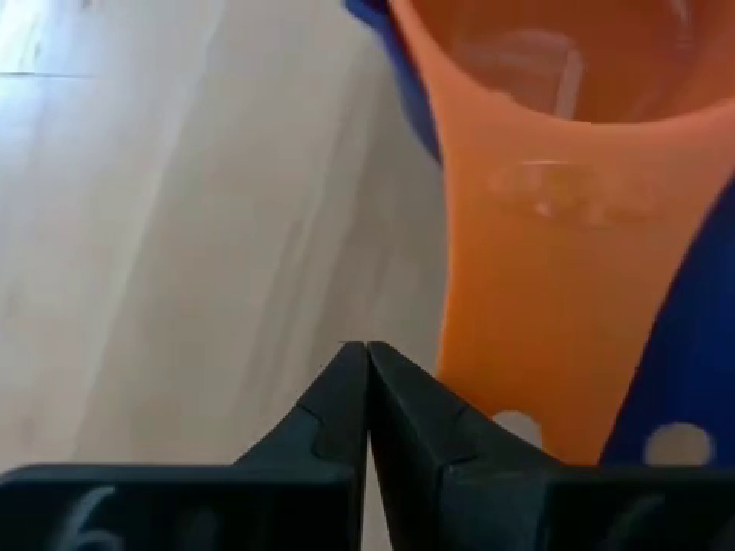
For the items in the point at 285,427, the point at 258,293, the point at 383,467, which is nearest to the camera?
the point at 285,427

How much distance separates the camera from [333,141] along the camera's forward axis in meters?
0.15

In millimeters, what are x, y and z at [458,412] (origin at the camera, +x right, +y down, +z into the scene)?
(13, 20, 73)

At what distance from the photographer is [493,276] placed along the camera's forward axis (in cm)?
9.1

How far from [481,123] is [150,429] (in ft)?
0.42

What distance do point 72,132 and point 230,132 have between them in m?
0.06

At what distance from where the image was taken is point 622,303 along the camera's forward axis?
3.55 inches

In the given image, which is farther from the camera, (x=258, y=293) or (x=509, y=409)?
(x=258, y=293)

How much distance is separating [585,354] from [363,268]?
7.0cm

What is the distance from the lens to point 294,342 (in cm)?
14.6

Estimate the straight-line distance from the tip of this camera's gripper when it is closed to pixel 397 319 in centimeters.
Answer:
3.5

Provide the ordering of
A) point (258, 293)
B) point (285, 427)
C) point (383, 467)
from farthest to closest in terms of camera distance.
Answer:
point (258, 293), point (383, 467), point (285, 427)

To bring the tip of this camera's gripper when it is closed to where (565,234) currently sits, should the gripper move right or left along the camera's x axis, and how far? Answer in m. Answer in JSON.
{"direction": "right", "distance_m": 0.034}

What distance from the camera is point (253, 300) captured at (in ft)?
0.49

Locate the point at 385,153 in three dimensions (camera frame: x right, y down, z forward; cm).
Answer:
(0.5, -3.6, 15.0)

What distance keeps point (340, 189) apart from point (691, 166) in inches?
3.50

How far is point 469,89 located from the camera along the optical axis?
8.9cm

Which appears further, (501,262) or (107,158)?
(107,158)

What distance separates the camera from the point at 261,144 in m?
0.15

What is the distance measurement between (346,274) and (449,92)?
0.07 m

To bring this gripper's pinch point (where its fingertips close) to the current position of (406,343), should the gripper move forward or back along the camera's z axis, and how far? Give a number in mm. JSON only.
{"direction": "forward", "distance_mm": 32}

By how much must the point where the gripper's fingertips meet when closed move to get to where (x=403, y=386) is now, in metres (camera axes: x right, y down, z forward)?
(0.005, -0.002, -0.028)

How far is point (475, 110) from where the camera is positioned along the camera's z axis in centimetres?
8.9

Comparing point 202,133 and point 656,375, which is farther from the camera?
point 202,133

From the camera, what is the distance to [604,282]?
9.0cm

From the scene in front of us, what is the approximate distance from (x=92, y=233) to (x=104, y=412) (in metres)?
0.06

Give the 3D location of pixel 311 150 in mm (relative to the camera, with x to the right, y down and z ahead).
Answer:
(-18, -39, 153)
